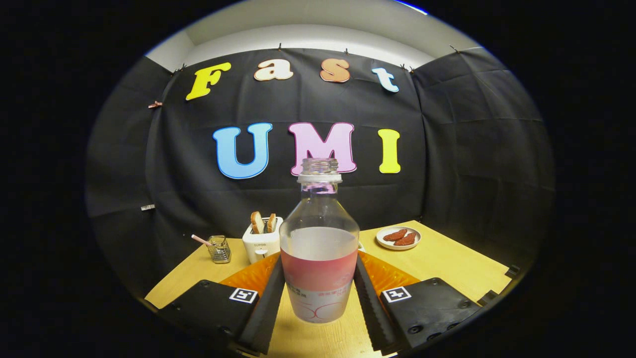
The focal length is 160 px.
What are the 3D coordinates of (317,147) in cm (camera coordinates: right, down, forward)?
(-2.6, -21.6, 78.8)

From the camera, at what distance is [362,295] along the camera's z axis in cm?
8.2

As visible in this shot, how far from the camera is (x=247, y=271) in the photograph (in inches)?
3.82

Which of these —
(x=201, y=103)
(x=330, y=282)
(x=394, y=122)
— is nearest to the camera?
(x=330, y=282)

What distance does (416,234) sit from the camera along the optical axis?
0.613 meters

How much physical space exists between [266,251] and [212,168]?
55.8 centimetres

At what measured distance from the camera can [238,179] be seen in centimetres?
71.1

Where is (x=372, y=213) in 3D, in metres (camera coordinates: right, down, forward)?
(0.301, 0.189, 0.930)

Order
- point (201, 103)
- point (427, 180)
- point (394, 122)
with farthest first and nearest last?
point (427, 180), point (394, 122), point (201, 103)

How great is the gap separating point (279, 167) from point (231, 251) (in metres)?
0.507

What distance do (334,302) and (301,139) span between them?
0.765 metres

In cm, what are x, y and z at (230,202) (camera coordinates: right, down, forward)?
(-45.4, 9.4, 70.9)

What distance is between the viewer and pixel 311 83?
74.5 cm

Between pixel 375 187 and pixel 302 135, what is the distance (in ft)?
1.720

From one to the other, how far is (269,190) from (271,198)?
0.042 metres

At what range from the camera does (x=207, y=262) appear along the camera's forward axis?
462 millimetres

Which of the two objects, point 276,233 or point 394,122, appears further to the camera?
point 394,122

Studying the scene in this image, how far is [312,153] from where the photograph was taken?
785 mm

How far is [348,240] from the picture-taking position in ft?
0.338

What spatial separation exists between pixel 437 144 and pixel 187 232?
5.706ft

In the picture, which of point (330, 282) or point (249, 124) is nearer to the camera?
point (330, 282)

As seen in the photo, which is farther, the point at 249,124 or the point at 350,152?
the point at 350,152

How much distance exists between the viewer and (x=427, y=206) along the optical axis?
103.3 centimetres
